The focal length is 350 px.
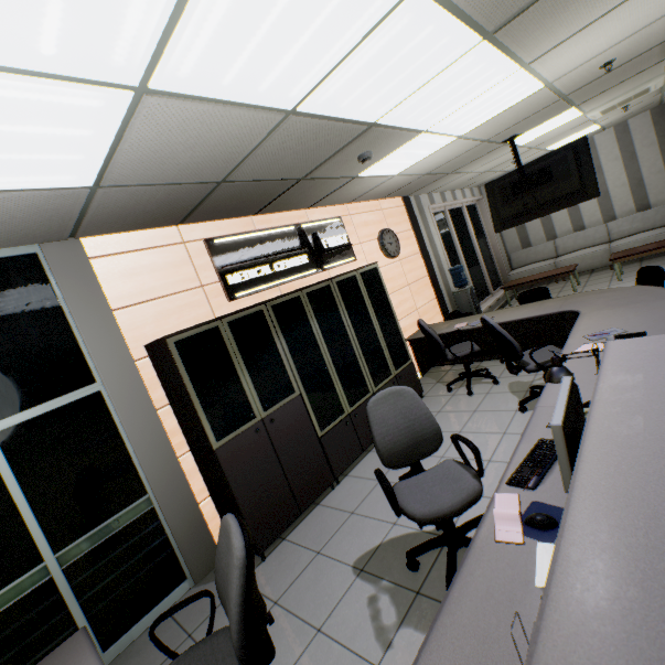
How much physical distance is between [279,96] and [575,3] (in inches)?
83.1

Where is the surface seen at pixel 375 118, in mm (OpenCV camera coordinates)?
(361, -1804, 2943)

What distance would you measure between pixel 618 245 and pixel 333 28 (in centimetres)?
982

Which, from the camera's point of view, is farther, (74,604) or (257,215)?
(257,215)

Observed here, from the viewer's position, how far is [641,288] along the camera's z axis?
13.9 ft

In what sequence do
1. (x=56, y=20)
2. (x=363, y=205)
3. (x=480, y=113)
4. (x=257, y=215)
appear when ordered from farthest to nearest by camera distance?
(x=363, y=205)
(x=257, y=215)
(x=480, y=113)
(x=56, y=20)

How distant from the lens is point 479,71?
9.19 feet

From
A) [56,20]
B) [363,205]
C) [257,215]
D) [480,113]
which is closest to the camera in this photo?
[56,20]

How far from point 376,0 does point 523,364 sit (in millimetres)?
3476

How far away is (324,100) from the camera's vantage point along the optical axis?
2.36m

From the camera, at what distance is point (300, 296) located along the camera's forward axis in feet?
13.3

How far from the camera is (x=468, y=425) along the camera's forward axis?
4234 mm

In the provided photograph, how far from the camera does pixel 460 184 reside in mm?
8495

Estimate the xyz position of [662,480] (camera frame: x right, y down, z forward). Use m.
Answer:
(1.00, 0.45, 1.09)

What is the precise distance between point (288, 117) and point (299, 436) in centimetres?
289

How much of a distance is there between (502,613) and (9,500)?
10.5 ft

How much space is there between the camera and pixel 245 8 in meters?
1.42

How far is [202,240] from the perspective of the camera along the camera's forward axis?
393 centimetres

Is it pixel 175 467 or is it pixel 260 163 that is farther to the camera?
pixel 175 467

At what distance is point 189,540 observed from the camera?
3.29 meters

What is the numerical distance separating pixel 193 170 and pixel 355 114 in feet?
4.34

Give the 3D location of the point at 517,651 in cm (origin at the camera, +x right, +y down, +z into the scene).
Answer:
(55, 94, 107)

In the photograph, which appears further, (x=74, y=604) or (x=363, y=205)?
(x=363, y=205)
